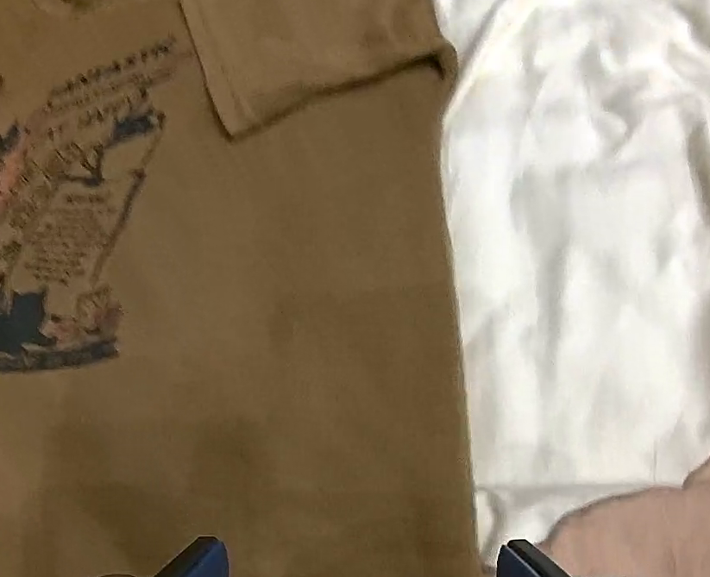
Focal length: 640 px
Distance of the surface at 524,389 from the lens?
Roughly 247mm.

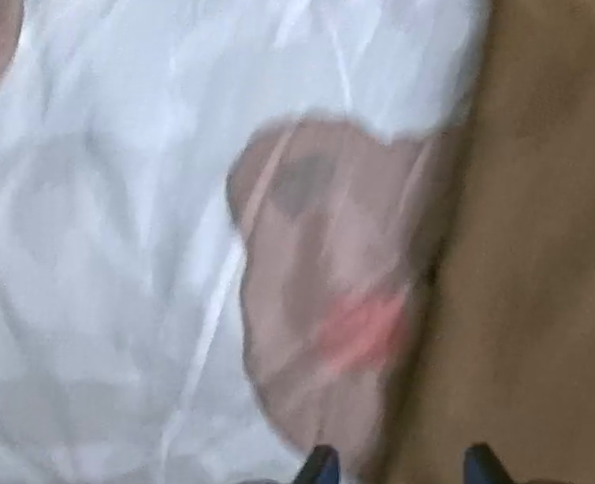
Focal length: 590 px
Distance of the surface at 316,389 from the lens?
Roughly 240mm.

